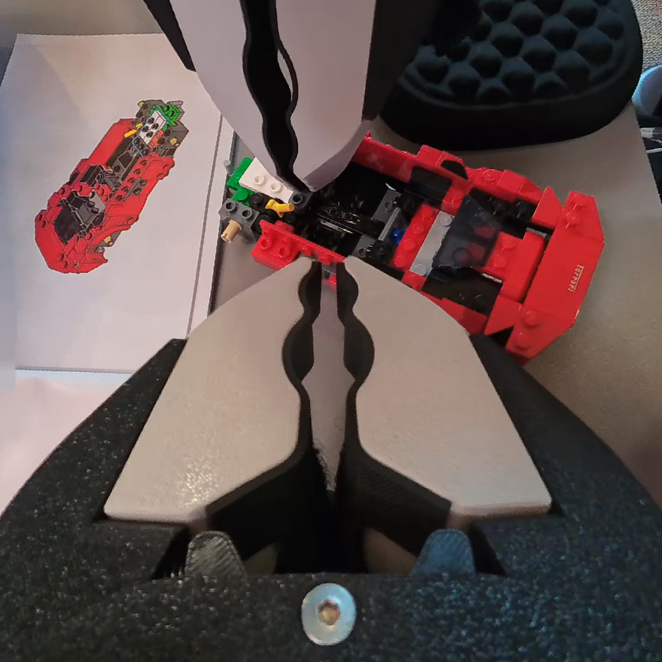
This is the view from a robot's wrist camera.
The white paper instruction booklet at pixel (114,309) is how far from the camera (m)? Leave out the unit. 0.190
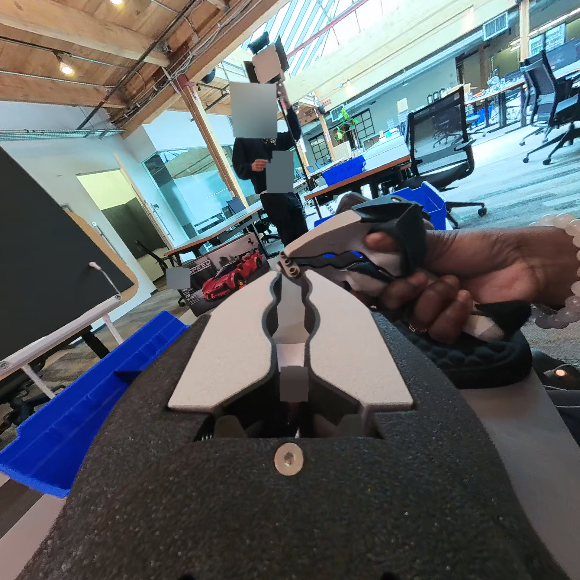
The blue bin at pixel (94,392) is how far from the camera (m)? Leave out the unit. 0.360
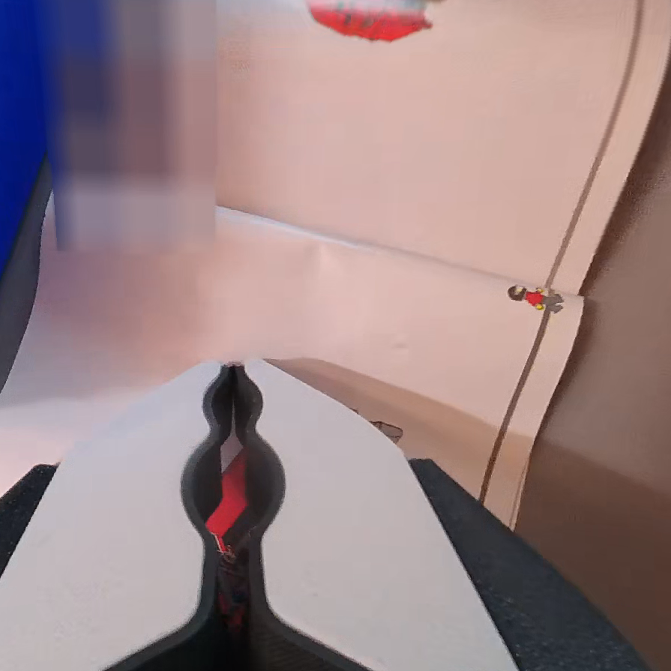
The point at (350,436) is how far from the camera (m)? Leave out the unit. 0.102
